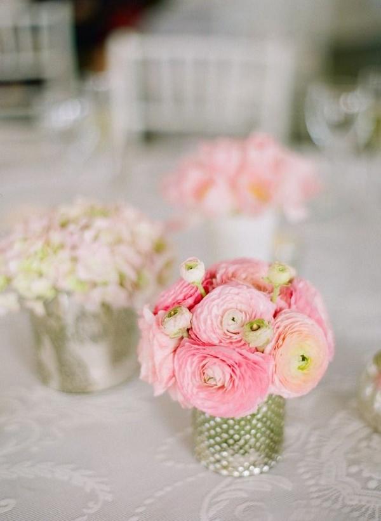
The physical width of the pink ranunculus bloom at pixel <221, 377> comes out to 71 mm.
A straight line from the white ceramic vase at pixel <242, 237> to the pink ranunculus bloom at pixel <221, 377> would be 308 mm long.
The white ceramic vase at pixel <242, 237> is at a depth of 910 mm.
